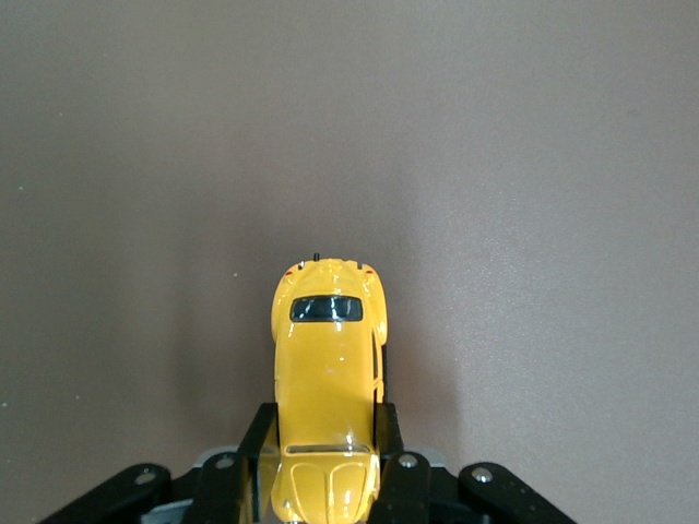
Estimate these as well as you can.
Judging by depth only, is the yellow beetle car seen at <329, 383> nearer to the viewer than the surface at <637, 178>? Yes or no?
Yes.
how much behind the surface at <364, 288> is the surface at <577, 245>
1.1 in.
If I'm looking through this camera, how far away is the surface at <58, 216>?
7.9 in.
